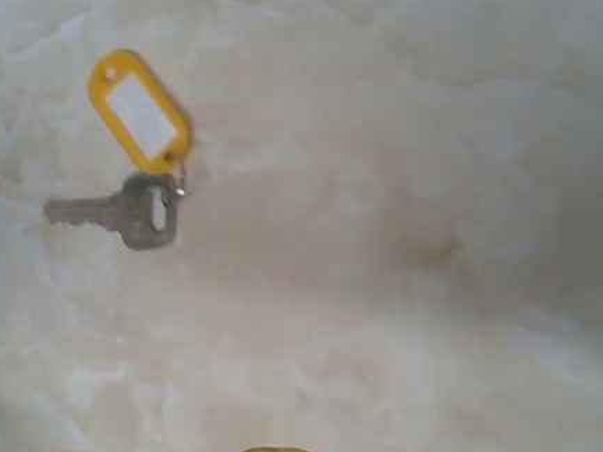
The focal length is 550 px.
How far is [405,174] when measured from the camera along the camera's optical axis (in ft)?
0.521

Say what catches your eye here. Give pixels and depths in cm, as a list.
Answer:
- key (127,216): 18.3 cm

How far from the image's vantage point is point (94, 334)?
0.183 m

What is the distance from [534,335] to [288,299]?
68 mm

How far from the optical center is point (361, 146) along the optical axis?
16.3 centimetres

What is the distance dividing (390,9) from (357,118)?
33 millimetres

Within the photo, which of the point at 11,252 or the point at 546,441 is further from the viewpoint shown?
the point at 11,252

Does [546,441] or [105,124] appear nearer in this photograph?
[546,441]

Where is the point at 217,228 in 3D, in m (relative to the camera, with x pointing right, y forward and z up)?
(-0.027, 0.173, -0.001)

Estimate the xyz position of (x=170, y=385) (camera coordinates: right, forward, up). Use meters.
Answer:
(-0.042, 0.173, -0.052)

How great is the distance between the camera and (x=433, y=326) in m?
0.152

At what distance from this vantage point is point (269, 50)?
0.174 m

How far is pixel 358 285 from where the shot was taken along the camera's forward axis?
0.523ft

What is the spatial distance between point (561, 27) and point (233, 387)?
13.7 centimetres

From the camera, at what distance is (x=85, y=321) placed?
0.603 feet

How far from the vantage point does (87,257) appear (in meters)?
0.186

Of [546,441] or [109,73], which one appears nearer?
[546,441]

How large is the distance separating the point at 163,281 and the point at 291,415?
0.195 feet
